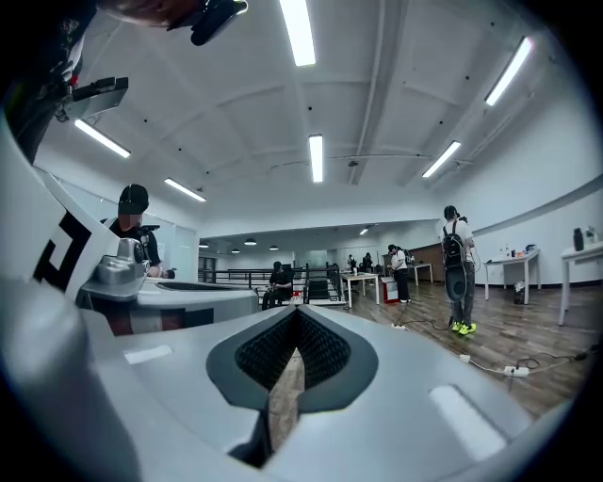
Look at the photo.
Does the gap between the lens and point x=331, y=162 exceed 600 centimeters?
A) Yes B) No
B
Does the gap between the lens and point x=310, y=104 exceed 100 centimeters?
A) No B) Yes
B
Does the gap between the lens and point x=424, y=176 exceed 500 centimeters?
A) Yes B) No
B
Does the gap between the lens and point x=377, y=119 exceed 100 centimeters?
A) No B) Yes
B
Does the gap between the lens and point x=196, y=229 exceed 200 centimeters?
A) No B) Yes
B
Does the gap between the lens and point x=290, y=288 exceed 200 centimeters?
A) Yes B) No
A
